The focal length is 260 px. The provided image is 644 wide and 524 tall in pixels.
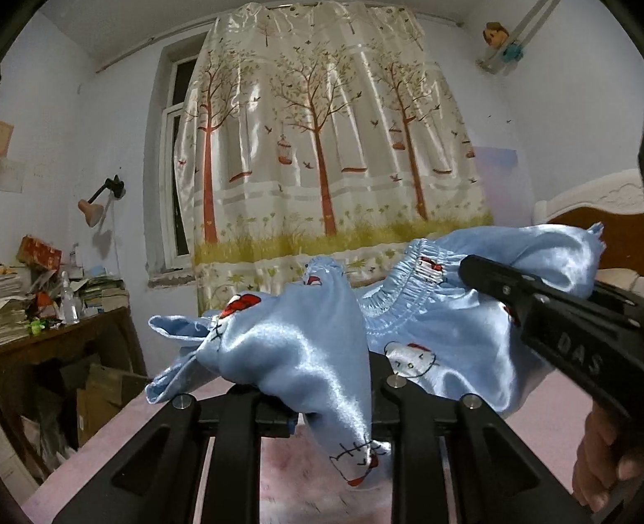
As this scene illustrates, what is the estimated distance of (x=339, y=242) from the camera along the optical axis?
1.035 meters

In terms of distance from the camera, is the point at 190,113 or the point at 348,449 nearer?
the point at 348,449

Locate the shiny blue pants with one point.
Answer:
(448, 334)

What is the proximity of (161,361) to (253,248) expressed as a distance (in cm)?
81.7

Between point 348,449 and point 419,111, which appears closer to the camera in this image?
point 348,449

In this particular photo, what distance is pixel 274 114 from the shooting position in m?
0.999

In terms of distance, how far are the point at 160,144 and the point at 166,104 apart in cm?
32.9

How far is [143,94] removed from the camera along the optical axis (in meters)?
1.002

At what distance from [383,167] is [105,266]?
1.513 meters

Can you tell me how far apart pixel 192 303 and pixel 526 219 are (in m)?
1.890

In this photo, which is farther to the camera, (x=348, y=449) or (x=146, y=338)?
(x=146, y=338)

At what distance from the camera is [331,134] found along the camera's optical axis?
105.5 centimetres

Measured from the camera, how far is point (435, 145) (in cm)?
108.5

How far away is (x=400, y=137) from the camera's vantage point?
3.213ft

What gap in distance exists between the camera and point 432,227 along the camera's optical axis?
1052 mm

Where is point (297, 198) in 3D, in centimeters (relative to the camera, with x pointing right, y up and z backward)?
(-10.2, 26.4, -103.8)

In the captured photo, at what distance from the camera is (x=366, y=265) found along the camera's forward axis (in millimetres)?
1026

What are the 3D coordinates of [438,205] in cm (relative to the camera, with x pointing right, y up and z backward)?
(54.5, 26.5, -108.4)
